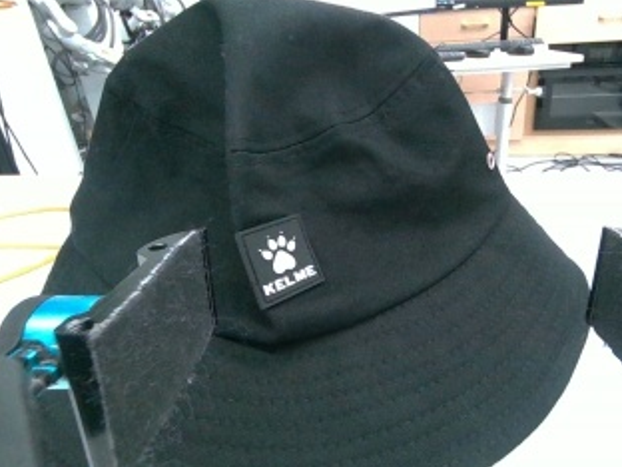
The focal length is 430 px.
Looking at point x=617, y=94 and point x=347, y=448, what sits nearer the lens is point x=347, y=448.
In the real scene, point x=325, y=72 and point x=497, y=292 are separated by 12.4 cm, point to point.
Of point x=270, y=292 and point x=132, y=350, the more distant from the viewpoint is point x=270, y=292.
In this image, the depth of point x=325, y=72 is roughly 19.0 cm.
Measured point to point, point x=238, y=96 and point x=617, y=94 are 277.4 cm apart.
The estimated distance from point x=347, y=448 to point x=132, y=350 is 10.5 cm.
